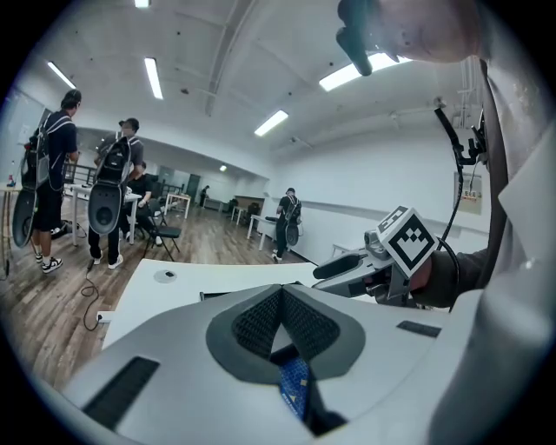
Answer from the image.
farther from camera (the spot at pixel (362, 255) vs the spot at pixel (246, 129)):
The spot at pixel (246, 129).
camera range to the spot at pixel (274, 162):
4.6 m.
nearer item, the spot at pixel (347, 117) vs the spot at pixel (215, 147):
The spot at pixel (347, 117).
